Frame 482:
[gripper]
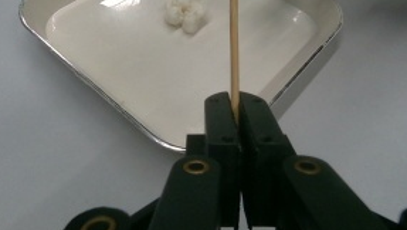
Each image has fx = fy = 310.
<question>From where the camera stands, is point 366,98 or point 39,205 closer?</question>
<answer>point 39,205</answer>
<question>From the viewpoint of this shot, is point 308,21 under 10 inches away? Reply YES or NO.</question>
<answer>YES</answer>
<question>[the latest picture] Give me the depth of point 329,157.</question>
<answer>6.1 inches or so.</answer>
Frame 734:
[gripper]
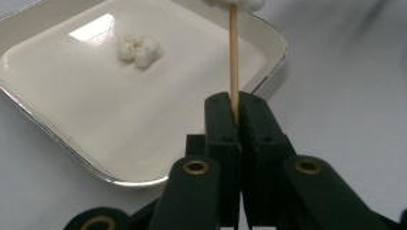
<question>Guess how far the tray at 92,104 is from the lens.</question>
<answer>6.8 inches, roughly.</answer>
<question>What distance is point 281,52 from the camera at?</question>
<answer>About 7.8 inches.</answer>
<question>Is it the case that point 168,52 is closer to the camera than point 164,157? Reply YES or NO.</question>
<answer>NO</answer>
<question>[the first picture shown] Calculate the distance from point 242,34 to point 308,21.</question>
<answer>Around 1.9 inches, point to point.</answer>
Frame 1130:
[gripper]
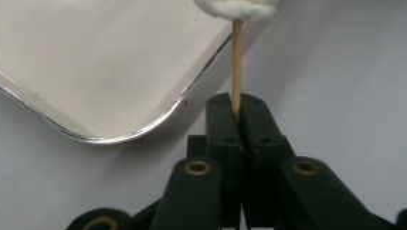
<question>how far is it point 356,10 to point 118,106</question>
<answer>roughly 5.6 inches</answer>
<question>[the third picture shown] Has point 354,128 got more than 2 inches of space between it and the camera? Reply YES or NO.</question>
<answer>YES</answer>
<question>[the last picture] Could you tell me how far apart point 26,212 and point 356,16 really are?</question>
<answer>Around 7.4 inches, point to point.</answer>
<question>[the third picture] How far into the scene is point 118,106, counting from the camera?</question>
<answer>Close to 5.4 inches.</answer>
